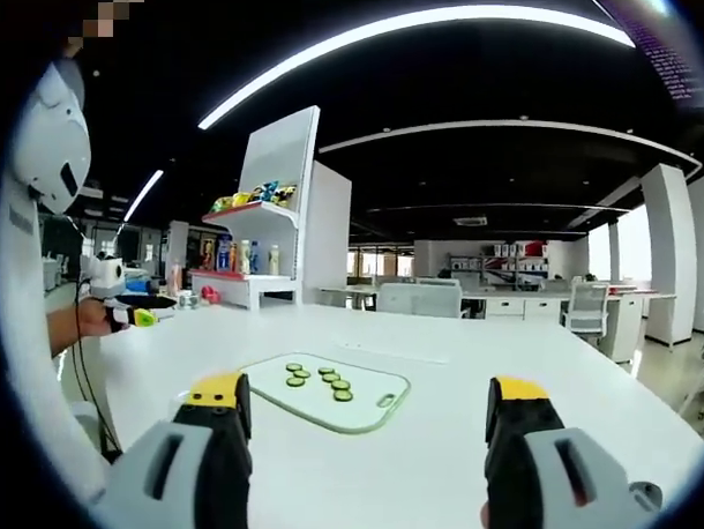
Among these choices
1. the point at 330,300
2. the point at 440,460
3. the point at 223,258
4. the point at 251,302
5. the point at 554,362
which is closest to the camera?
the point at 440,460

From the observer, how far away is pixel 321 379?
15.96 inches

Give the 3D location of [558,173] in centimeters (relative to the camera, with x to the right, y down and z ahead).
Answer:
(335.7, -151.5, 272.3)

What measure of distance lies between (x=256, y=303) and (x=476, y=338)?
0.97 metres

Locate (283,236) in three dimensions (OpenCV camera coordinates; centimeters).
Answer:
(-41.5, -16.9, 142.0)

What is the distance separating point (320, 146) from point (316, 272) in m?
1.91

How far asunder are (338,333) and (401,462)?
0.59m

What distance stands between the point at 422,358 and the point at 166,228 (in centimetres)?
748.5

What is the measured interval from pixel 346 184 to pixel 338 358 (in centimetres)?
370.9

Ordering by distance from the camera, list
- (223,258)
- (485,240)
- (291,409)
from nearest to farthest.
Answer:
(291,409), (223,258), (485,240)

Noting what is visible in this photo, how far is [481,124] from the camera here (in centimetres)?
217.3

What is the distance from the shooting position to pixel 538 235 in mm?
4601

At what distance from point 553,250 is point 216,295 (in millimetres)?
6441

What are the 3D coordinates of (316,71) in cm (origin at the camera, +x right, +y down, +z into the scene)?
(-41.3, -199.3, 191.5)

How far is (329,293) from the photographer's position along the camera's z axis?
3344 millimetres

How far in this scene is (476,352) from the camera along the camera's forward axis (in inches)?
21.50

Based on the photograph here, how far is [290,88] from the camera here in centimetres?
216.2

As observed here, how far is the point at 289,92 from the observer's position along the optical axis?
224.5 cm

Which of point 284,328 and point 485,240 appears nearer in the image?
point 284,328

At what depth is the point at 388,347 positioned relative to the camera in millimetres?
638

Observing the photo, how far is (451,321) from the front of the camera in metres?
0.97

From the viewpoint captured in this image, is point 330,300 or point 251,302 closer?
point 251,302

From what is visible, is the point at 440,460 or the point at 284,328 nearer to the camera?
the point at 440,460
